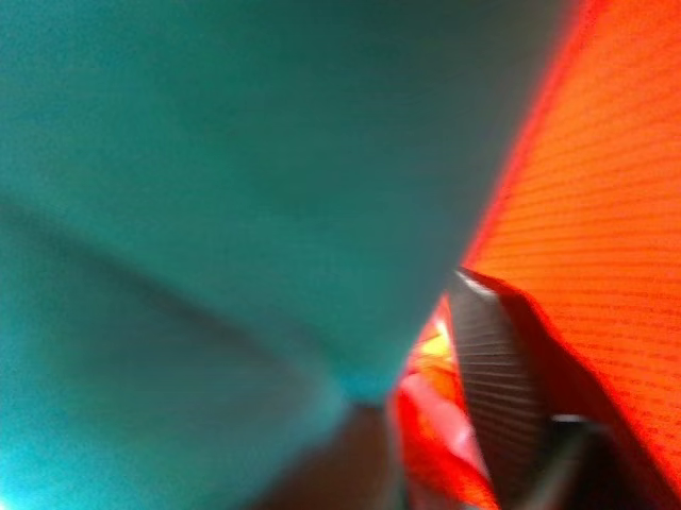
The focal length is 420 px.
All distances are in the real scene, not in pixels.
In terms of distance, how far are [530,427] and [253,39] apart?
0.217 ft

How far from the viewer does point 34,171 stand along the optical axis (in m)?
0.055

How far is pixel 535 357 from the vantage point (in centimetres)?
6.1

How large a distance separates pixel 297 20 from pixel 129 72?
0.024 m

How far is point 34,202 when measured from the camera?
56 mm

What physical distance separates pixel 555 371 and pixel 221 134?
0.191 ft

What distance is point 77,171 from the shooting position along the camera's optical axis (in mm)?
56

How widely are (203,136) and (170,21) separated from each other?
15mm

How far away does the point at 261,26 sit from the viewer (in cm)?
5.7

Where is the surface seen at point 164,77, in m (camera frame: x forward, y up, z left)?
(0.056, 0.024, 0.023)

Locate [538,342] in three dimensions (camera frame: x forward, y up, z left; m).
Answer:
(0.063, -0.013, -0.031)

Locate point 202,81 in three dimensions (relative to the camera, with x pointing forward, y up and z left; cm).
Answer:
(5.7, 2.4, 1.8)

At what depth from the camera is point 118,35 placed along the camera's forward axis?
54 mm

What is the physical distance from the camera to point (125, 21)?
54mm

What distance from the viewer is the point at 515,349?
0.209 ft

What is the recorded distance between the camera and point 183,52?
0.056 metres
